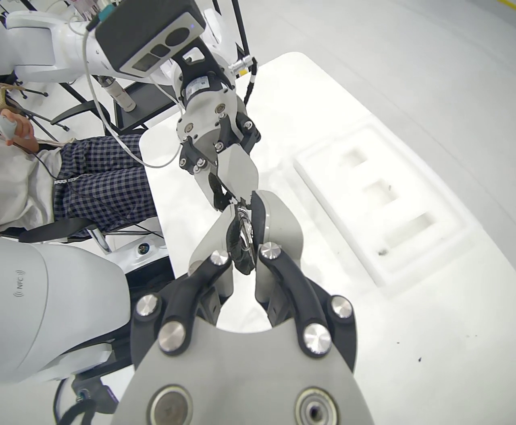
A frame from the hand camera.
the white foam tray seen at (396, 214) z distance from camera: 351 mm
